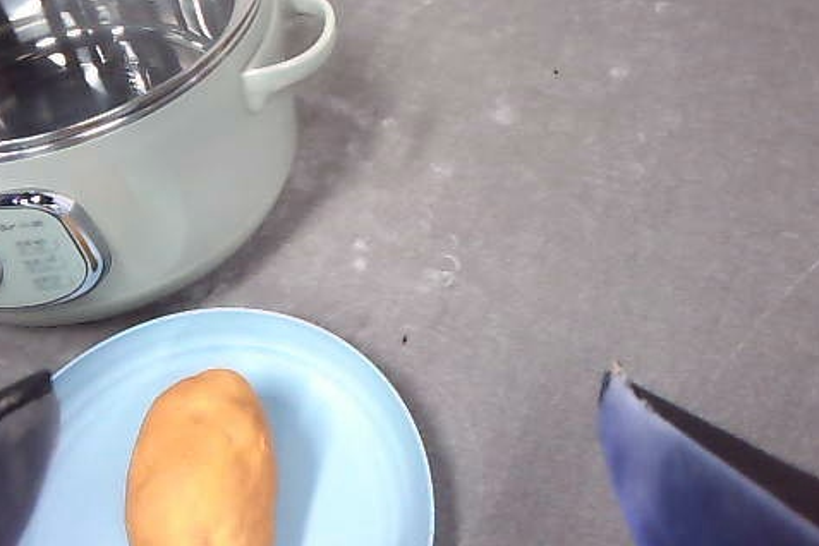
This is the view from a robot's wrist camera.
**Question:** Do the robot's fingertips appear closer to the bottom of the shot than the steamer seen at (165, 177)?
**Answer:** Yes.

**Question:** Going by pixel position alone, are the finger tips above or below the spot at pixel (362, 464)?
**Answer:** In the photo, the finger tips are above the spot at pixel (362, 464).

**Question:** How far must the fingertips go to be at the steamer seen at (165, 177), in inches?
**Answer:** It's 9.4 inches.

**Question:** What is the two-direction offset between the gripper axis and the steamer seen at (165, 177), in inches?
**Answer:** The gripper should go 2.9 inches to the left and 1.1 inches down.

